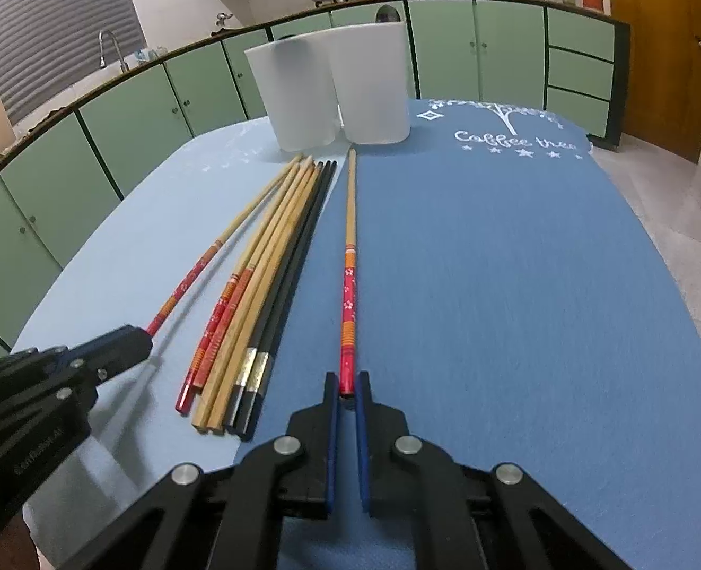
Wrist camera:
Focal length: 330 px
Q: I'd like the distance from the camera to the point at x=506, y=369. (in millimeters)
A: 126 mm
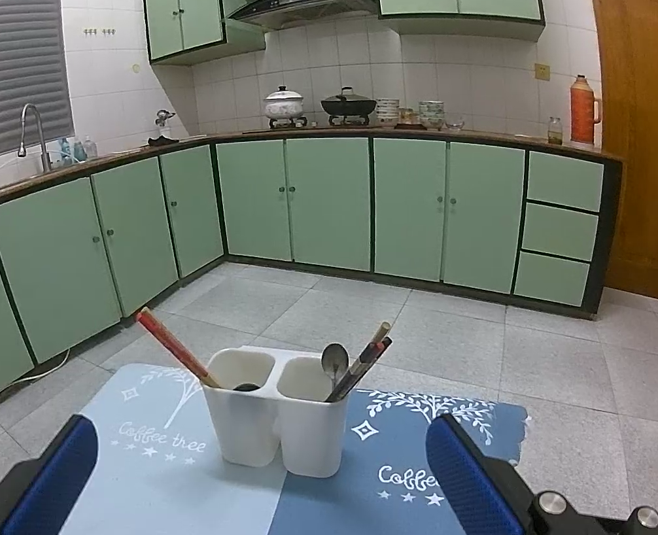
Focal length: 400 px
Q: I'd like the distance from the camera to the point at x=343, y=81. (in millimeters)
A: 2309 mm
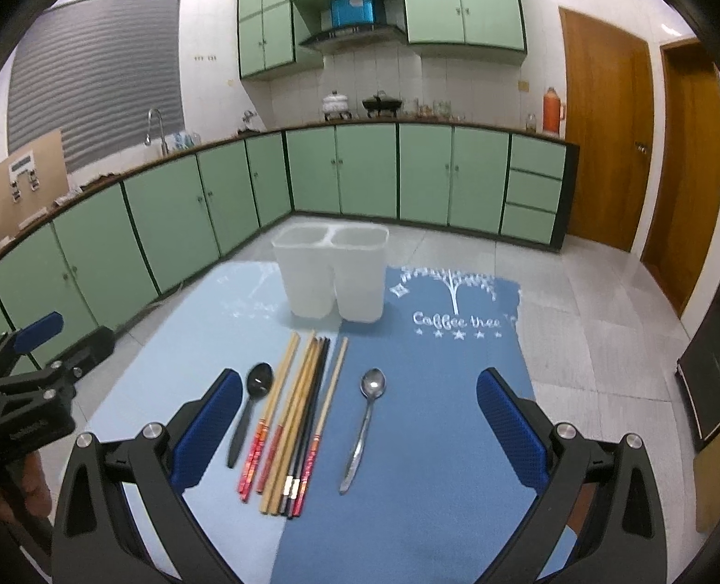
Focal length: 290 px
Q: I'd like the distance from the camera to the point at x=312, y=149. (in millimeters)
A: 1979 mm
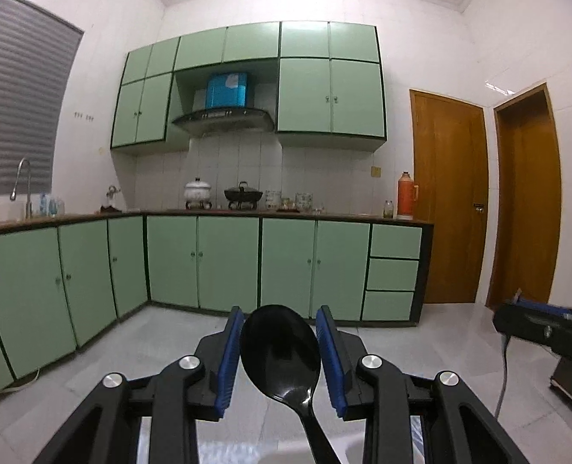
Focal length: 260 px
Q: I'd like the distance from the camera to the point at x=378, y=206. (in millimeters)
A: 2195 mm
